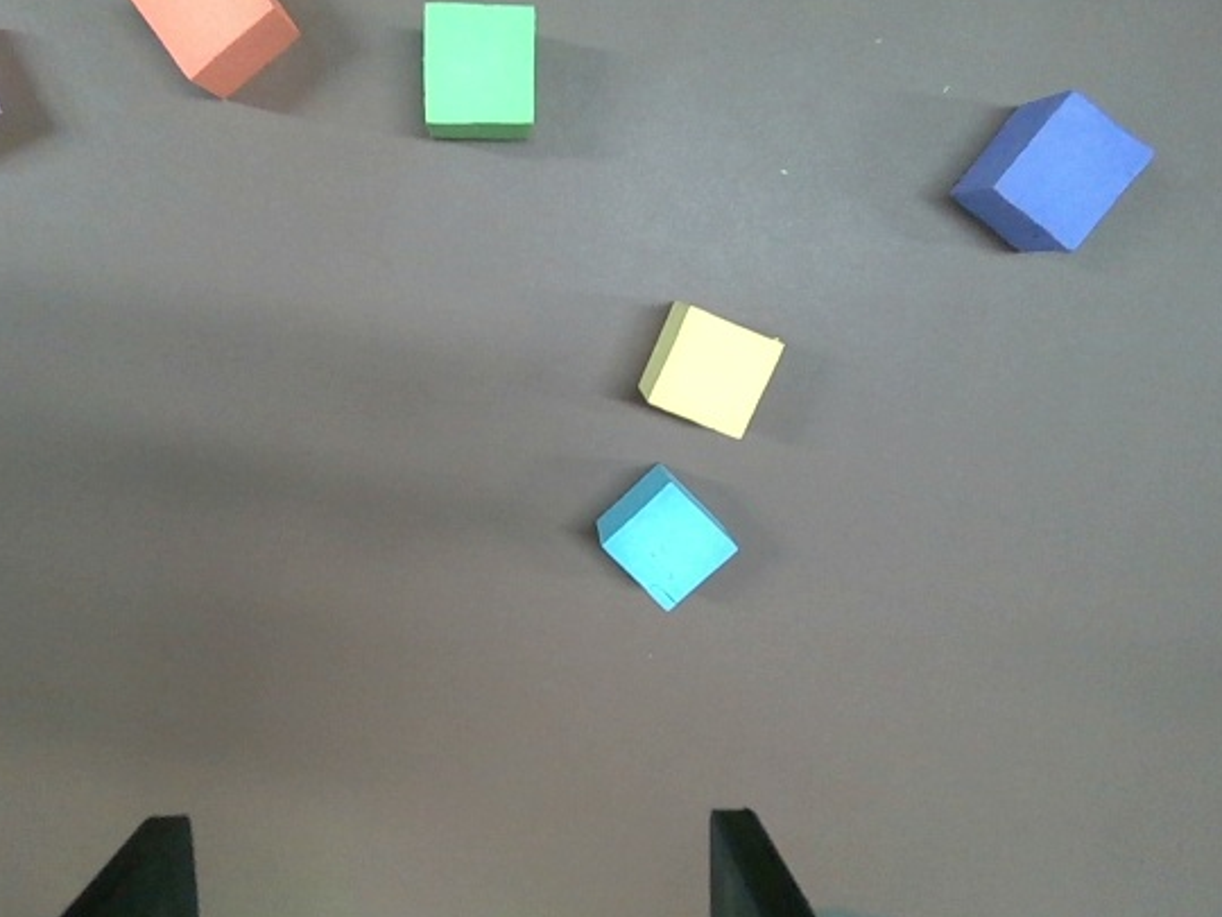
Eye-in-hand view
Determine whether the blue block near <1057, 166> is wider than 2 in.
yes
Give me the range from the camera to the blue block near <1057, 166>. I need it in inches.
18.4 in or so.
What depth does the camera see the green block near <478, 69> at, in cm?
It's about 47.1 cm away.
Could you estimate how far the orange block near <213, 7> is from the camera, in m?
Somewhere near 0.470 m.
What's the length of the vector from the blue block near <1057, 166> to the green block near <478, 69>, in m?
Around 0.317 m.
